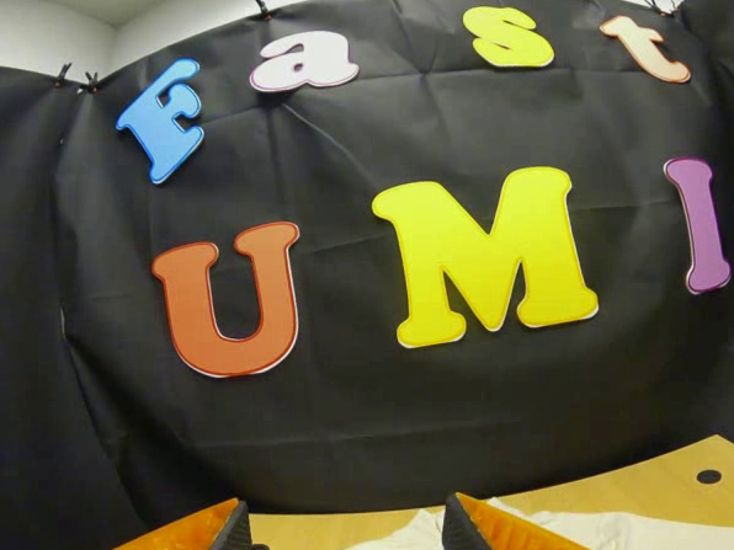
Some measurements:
Need depth of the wooden table seen at (x=649, y=486) from the camera. Roughly 46 centimeters from the viewpoint.
From where this photo was taken, how far away is point (x=501, y=395)? Its depth is about 59 centimeters.
How much distance separates the camera from point (x=569, y=329)? Looks like 58 centimeters.
